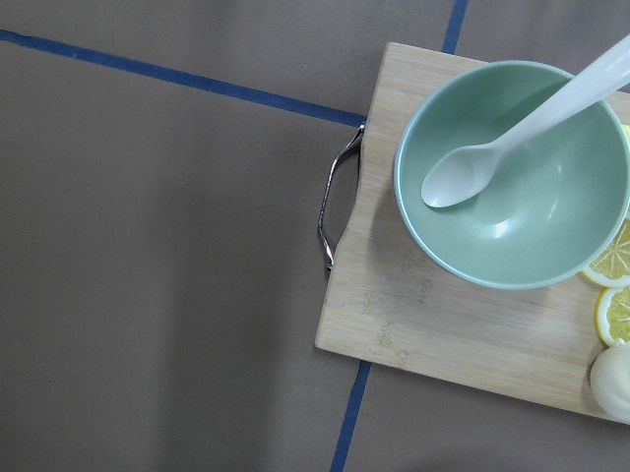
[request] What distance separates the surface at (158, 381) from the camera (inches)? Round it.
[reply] 14 inches
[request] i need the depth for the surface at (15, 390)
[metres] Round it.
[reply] 0.37 metres
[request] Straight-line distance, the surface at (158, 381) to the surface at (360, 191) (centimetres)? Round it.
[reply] 22 centimetres
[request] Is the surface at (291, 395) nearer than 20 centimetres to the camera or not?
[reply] no
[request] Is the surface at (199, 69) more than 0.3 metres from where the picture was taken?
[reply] yes
